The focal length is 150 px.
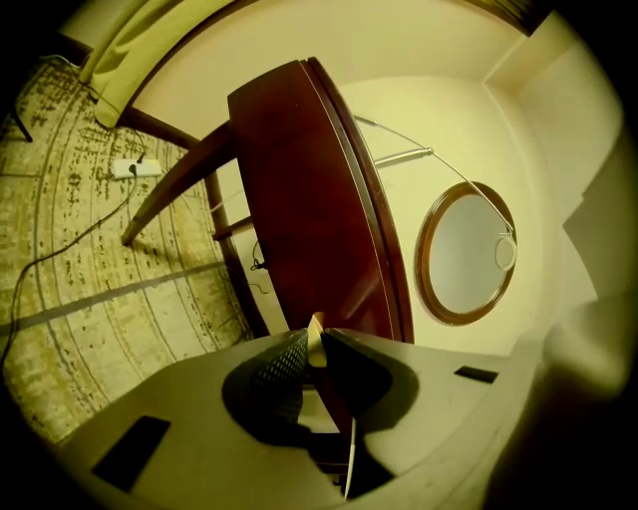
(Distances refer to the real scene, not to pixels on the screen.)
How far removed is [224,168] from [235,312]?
0.88 m

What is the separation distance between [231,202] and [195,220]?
0.23m

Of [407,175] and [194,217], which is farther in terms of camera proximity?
[194,217]

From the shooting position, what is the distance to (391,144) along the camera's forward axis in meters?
0.60

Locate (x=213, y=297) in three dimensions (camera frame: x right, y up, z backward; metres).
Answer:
(-0.524, -0.233, -0.683)

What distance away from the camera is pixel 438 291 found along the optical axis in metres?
0.64

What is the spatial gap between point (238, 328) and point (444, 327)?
1.19m

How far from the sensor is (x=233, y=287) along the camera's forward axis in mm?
846

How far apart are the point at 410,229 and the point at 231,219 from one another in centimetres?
96.0

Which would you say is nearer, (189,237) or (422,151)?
(422,151)

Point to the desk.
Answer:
(299, 199)

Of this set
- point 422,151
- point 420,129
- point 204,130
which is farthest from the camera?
point 204,130

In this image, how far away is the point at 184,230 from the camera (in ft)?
2.02

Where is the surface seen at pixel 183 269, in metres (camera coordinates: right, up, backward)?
(-0.601, -0.077, -0.564)

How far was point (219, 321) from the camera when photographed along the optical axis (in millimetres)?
663

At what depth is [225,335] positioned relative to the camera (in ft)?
2.18

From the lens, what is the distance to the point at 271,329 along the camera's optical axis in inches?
34.21

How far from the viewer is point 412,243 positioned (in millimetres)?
650
